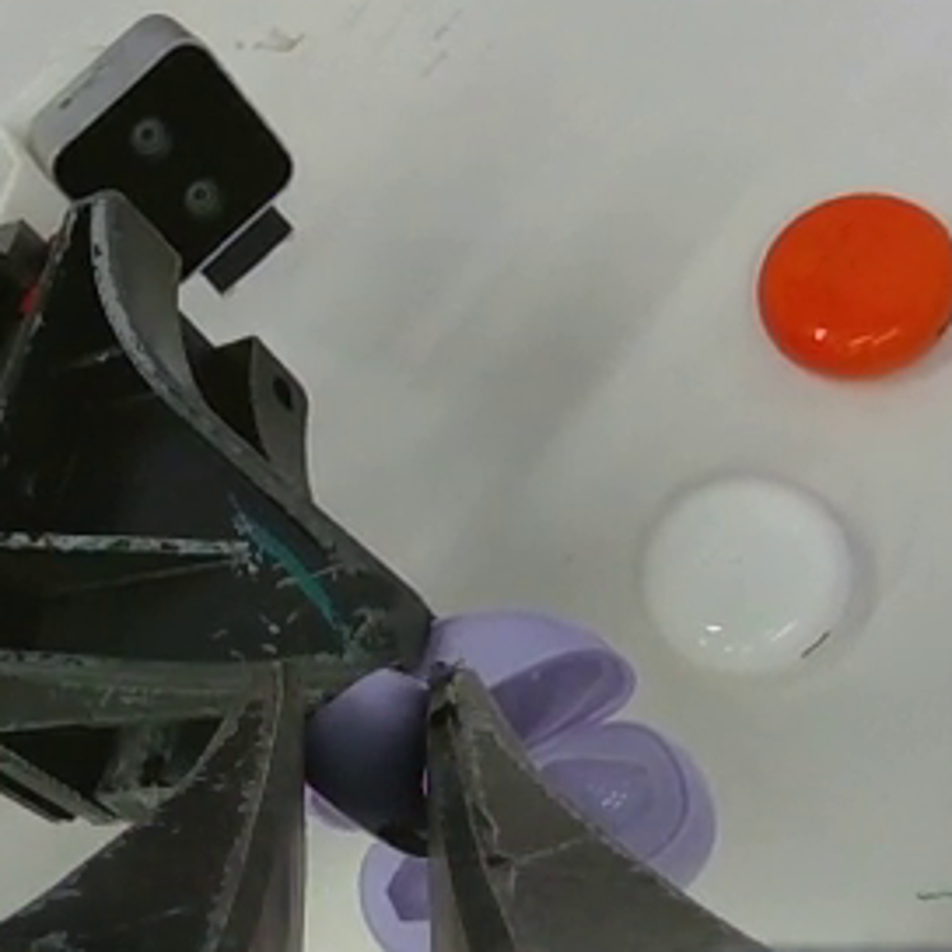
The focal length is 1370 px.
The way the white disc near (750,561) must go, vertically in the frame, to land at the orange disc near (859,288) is up.
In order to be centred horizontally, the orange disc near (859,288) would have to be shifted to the left.
